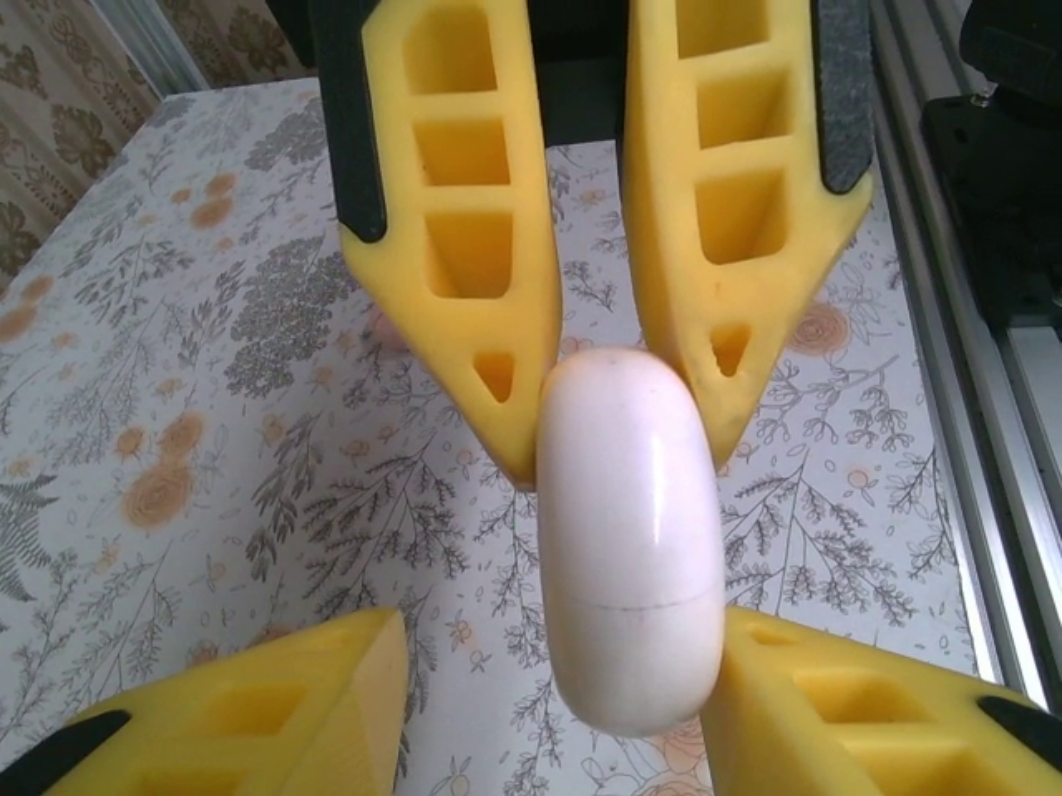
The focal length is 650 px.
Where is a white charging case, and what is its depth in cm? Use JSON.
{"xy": [633, 548], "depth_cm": 6.3}
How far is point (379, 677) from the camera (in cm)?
8.0
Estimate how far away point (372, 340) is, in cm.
43.1
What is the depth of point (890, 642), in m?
0.267
